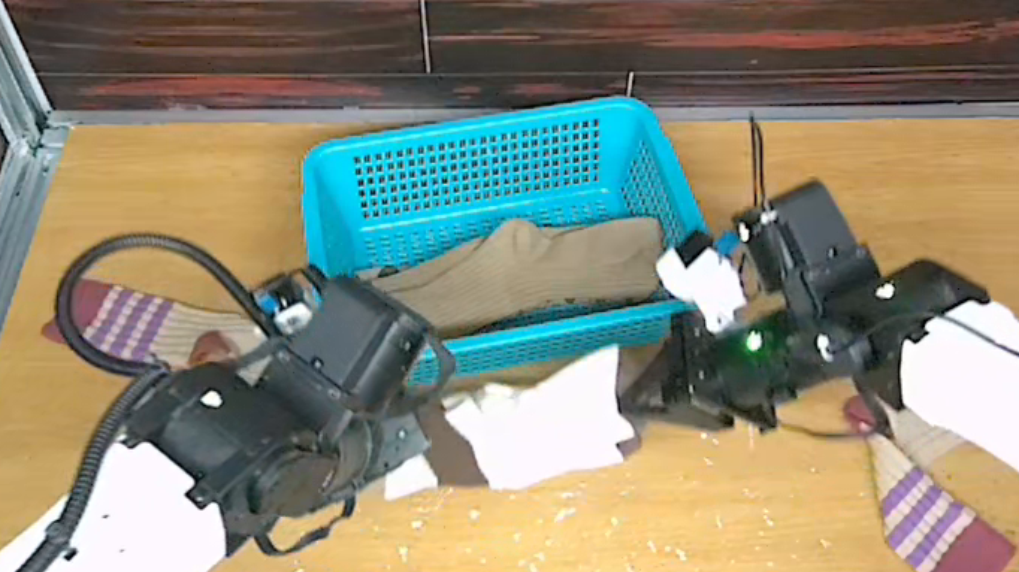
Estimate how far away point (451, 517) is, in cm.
93.6
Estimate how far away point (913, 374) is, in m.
0.593
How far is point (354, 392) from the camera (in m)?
0.593
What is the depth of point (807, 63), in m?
1.220
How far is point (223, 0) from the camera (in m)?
1.116
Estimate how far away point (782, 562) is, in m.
0.908
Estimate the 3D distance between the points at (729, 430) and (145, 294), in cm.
58.7
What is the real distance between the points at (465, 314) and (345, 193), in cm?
17.3
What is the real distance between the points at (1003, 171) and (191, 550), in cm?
98.3
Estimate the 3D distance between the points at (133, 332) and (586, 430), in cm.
46.2
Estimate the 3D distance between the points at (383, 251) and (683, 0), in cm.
40.6
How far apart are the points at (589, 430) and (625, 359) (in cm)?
6.8
